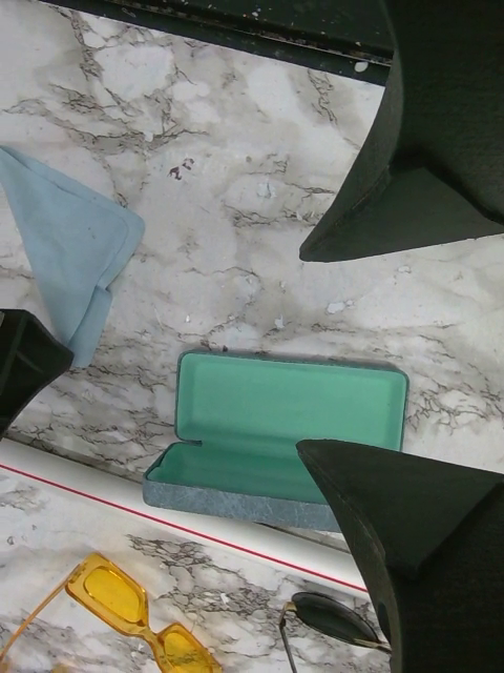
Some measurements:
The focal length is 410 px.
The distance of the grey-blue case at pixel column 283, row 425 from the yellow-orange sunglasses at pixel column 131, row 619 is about seven inches.
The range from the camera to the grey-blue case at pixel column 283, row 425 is twelve inches.
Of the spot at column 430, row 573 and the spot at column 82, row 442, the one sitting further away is the spot at column 82, row 442.
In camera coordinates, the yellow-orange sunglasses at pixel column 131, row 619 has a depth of twelve inches.
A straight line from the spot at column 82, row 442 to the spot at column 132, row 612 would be five inches long.
